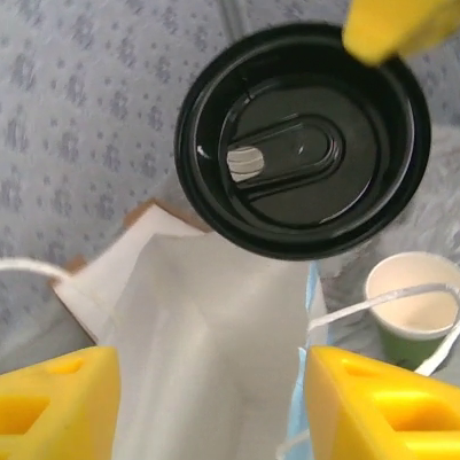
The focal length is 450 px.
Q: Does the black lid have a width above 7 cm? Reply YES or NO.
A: YES
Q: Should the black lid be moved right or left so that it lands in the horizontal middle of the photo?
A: left
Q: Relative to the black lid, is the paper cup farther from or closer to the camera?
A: farther
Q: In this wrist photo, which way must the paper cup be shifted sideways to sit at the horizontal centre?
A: left
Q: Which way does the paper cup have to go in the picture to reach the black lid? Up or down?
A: up
